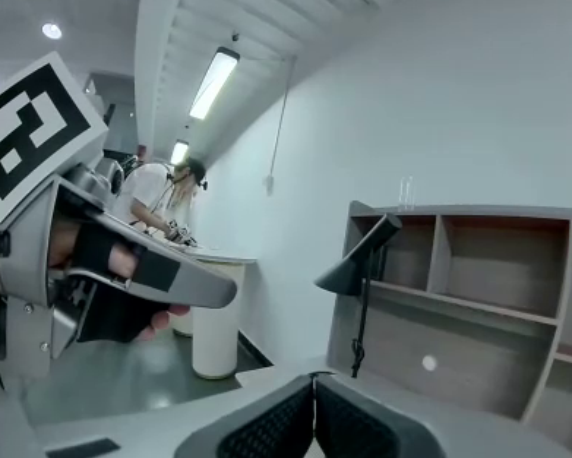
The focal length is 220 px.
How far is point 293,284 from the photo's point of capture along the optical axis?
3.978 feet

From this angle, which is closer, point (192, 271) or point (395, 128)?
point (192, 271)

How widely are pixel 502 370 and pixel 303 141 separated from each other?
1475 mm

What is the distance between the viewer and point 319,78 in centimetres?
141.1

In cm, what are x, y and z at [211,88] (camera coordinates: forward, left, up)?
(193.8, 70.2, 130.9)

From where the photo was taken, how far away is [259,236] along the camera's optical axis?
168.3 cm

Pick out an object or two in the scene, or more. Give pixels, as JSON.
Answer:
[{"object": "lamp", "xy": [360, 281]}]

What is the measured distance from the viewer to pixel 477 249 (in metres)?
0.474

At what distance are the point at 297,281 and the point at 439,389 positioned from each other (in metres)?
0.847

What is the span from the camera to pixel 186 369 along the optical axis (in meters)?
1.181

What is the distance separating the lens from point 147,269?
0.365ft

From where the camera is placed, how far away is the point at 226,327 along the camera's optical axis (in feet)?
3.912

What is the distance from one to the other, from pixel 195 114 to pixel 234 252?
1669 millimetres

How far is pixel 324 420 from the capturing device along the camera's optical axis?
80mm

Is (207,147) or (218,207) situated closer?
(218,207)

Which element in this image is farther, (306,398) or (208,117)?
(208,117)

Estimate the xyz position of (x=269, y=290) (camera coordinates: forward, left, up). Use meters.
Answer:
(1.428, 0.111, -0.402)

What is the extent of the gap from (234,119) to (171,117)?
955mm
